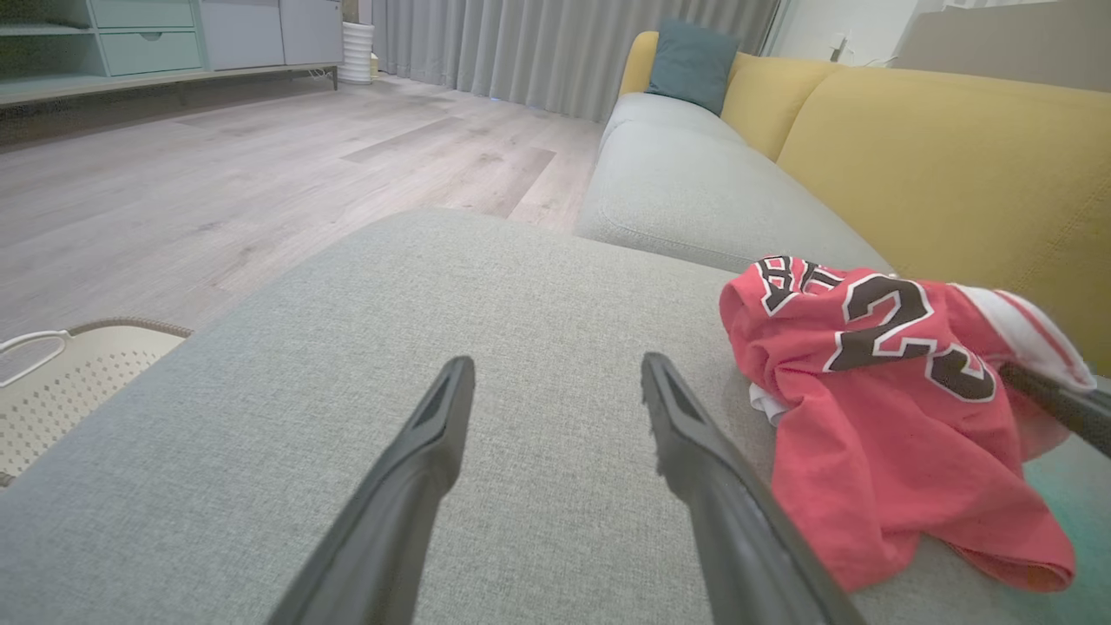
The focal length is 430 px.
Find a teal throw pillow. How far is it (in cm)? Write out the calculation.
Position in the image: (696, 53)
Endpoints: (655, 56), (727, 75)
Size in the image = sqrt((727 - 655)**2 + (75 - 56)**2) = 74 px
Physical size ~ 42.6 cm
Depth = focal length * physical size / size in the image = 430 * 42.6 / 74 = 247.5 cm
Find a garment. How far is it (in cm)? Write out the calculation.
Position in the image: (870, 348)
Endpoints: (881, 580), (913, 281)
Size in the image = sqrt((913 - 881)**2 + (580 - 281)**2) = 301 px
Physical size ~ 14.6 cm
Depth = focal length * physical size / size in the image = 430 * 14.6 / 301 = 20.9 cm
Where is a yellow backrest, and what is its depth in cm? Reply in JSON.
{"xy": [955, 161], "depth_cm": 69.9}
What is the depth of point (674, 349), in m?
0.32
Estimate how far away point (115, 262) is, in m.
0.86
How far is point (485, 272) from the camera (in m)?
0.38
